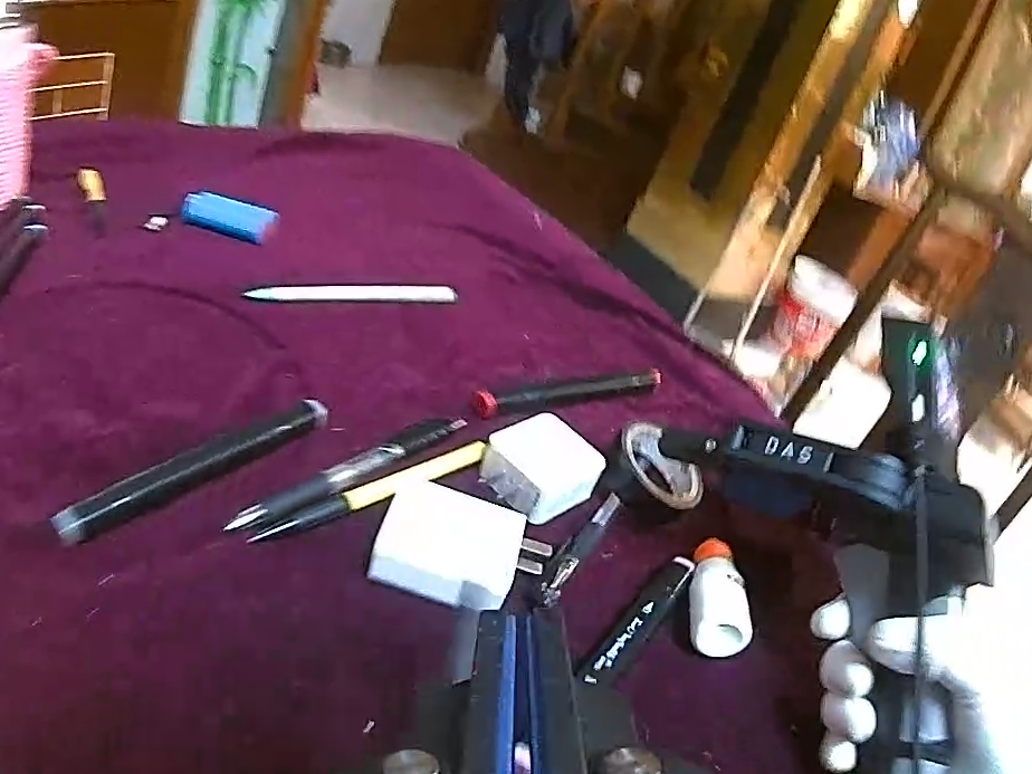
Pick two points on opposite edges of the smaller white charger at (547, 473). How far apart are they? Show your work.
Actual span ≈ 5.6 cm
Edges: (497, 431), (580, 501)
Span in the image = √((580 - 497)² + (501 - 431)²) = 109 px
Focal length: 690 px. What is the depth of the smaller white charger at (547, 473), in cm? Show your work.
Depth = focal length · actual span / span in the image = 690 · 5.6 / 109 = 35.4 cm
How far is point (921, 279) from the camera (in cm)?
303.5
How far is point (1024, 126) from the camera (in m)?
2.956
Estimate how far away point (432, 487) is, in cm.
29.9
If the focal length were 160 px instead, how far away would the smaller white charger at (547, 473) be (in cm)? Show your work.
Depth = focal length · actual span / span in the image = 160 · 5.6 / 109 = 8.2 cm
